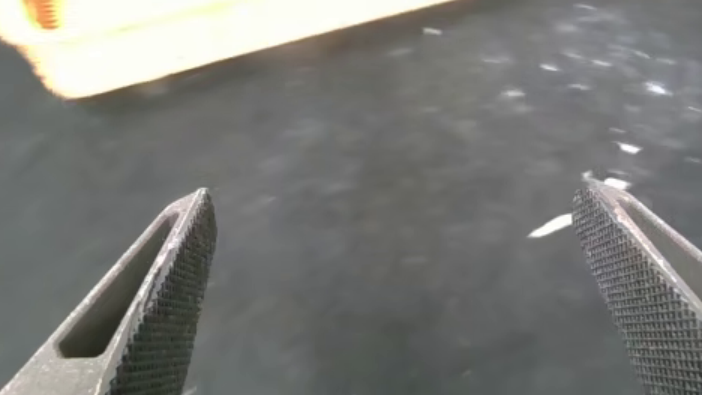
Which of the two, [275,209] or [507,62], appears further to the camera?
[507,62]

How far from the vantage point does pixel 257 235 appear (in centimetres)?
35.8

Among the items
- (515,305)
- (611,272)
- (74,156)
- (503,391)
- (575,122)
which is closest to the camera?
(611,272)

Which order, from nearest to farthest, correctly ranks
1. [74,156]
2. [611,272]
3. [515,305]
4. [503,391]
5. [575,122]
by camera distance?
[611,272]
[503,391]
[515,305]
[74,156]
[575,122]

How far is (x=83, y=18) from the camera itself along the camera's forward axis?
40.8cm

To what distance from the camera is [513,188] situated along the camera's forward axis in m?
0.381

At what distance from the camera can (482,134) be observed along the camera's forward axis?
397 millimetres

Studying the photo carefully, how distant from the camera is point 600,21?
0.443 meters

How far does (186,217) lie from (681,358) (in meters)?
0.099

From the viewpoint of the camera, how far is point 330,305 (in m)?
0.342

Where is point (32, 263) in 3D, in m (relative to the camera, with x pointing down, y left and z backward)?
(0.047, 0.228, -0.343)

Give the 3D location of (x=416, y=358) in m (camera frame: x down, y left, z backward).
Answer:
(0.111, -0.045, -0.331)

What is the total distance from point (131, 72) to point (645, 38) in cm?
44.6

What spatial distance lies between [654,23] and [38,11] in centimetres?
52.0

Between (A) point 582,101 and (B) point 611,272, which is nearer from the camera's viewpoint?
(B) point 611,272

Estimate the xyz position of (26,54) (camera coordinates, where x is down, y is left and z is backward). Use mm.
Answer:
(-119, 271, -408)

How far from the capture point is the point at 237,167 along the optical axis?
0.378m

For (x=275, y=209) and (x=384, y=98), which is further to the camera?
(x=384, y=98)

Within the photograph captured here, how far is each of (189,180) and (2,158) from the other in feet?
0.480

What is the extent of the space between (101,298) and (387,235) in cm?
28.7

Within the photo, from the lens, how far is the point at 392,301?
13.60 inches

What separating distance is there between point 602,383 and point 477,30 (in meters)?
0.303

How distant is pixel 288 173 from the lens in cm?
37.7
